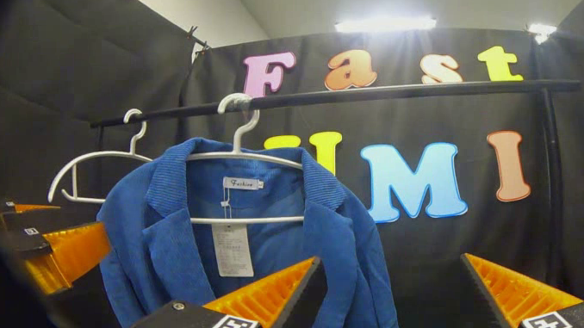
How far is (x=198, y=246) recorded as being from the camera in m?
0.370

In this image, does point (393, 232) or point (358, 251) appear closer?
point (358, 251)

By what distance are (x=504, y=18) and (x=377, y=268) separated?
3.258m

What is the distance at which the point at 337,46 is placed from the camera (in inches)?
45.66

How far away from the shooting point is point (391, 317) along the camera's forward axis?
412mm

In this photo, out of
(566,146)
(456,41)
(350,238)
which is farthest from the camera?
(456,41)

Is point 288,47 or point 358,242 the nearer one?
point 358,242

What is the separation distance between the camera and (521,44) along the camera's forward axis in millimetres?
810

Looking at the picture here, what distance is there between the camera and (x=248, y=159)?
40.4 centimetres

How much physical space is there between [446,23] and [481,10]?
0.443m

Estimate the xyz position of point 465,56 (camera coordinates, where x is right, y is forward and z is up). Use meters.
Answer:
(0.711, 0.913, 0.526)

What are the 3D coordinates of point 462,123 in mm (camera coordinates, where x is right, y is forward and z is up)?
(606, 842, 161)

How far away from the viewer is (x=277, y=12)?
8.434ft

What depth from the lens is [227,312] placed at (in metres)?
0.103

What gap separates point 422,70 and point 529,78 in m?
0.480

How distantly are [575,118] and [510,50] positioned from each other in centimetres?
51.2

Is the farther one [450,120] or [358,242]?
[450,120]

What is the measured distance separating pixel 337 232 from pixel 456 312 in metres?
0.801

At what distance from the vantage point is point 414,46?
101.9 centimetres

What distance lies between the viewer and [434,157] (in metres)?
0.856

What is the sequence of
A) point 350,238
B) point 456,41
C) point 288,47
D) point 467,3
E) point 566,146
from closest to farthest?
point 350,238, point 566,146, point 456,41, point 288,47, point 467,3

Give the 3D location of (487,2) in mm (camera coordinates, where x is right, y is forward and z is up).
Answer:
(1805, 1781, 1872)

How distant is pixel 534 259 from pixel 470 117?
0.673 metres
